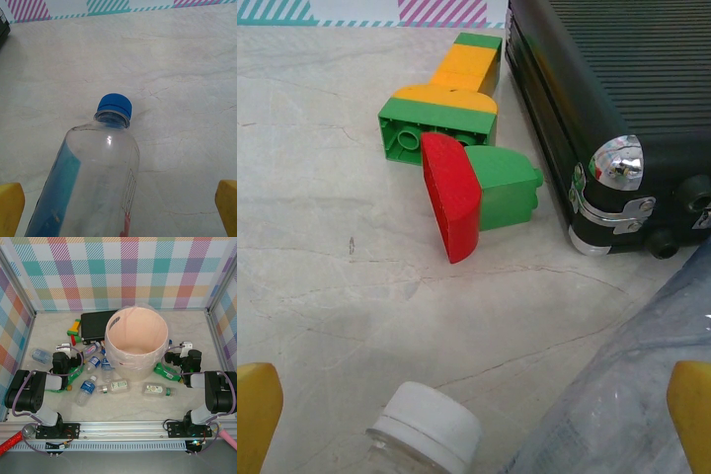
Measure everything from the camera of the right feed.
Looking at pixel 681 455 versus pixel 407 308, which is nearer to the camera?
pixel 681 455

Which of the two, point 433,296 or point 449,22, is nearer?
point 433,296

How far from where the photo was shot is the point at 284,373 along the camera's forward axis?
0.153 m

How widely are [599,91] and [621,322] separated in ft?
0.335

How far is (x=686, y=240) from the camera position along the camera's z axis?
0.177 meters

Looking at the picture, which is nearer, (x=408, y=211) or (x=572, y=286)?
(x=572, y=286)

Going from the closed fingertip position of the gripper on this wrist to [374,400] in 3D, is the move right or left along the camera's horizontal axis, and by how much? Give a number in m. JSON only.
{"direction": "left", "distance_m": 0.038}

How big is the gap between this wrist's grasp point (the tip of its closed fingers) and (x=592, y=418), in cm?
3.7

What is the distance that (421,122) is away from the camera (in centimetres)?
20.9

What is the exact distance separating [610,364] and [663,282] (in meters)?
0.087

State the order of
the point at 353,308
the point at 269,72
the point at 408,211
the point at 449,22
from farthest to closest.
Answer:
1. the point at 449,22
2. the point at 269,72
3. the point at 408,211
4. the point at 353,308

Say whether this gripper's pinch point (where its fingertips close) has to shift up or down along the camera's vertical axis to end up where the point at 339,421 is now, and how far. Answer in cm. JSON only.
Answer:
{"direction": "down", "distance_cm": 3.3}

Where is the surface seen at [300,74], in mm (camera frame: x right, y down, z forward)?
(-136, -128, 302)

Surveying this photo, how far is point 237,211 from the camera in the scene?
0.682ft

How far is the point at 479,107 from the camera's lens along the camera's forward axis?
218mm

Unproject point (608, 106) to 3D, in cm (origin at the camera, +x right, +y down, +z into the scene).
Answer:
(5.6, -5.5, 16.2)

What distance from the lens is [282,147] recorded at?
243 mm

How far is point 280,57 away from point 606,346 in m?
0.337

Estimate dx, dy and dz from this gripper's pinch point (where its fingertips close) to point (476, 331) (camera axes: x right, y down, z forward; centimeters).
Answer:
(0.1, 0.5, 7.4)

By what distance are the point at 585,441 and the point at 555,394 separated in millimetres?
49

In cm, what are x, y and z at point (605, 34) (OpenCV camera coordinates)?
(6.9, -10.6, 20.3)

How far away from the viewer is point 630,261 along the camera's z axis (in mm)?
192

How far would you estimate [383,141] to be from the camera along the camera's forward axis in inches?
8.85

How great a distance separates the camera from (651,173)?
0.146 meters

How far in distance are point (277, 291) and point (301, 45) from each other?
254 millimetres

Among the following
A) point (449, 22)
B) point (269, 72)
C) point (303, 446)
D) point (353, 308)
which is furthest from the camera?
point (449, 22)
